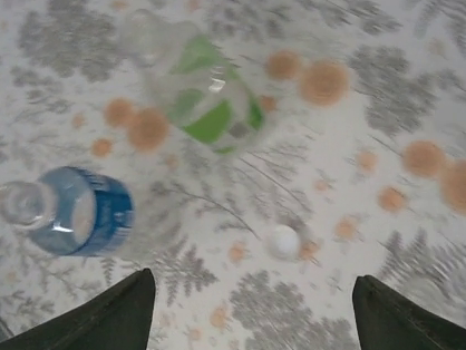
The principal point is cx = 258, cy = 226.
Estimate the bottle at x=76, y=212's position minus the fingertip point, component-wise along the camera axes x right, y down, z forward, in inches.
(-4.7, -1.1, 5.6)
